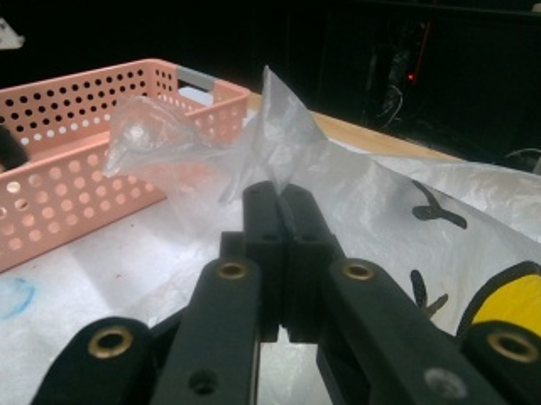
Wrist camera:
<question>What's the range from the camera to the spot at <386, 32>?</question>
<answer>182.5 centimeters.</answer>
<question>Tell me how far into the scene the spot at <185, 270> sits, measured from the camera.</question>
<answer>28.1 centimeters.</answer>
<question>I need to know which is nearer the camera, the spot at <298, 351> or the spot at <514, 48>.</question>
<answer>The spot at <298, 351>.</answer>
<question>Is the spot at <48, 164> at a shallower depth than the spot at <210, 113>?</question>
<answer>Yes.</answer>
